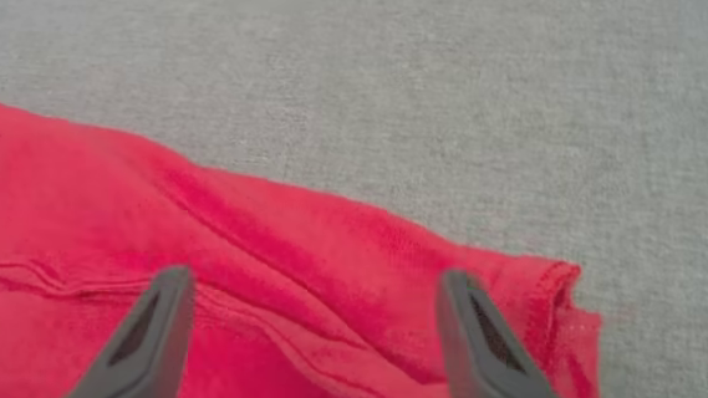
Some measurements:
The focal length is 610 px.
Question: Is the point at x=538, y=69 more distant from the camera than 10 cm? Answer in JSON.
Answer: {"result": true}

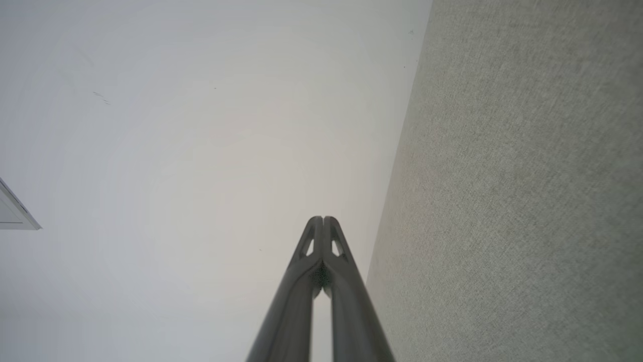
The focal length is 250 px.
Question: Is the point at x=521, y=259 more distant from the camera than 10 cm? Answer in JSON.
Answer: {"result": true}

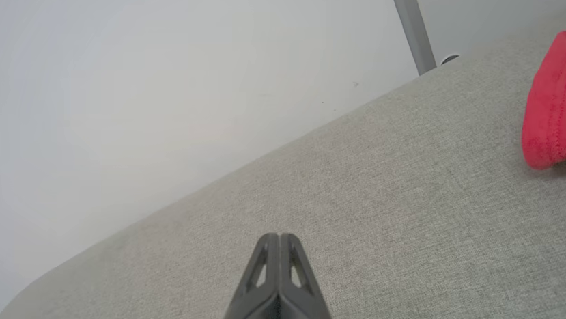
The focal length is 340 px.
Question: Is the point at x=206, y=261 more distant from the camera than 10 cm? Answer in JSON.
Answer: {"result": true}

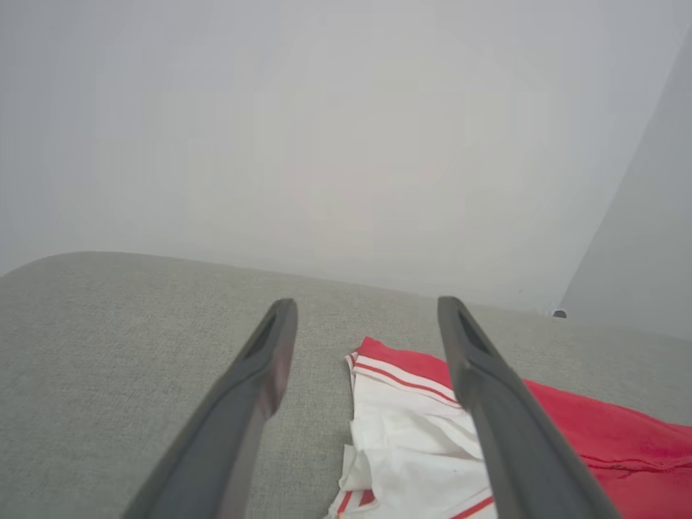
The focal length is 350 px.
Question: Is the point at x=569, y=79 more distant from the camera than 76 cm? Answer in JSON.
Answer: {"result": false}

